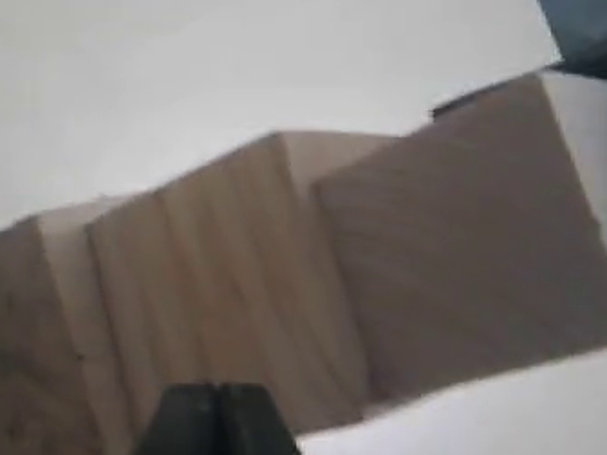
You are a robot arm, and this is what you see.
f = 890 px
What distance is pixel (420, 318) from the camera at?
approx. 16.4 cm
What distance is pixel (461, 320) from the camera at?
approx. 15.9 cm
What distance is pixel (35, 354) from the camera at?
approx. 20.4 cm
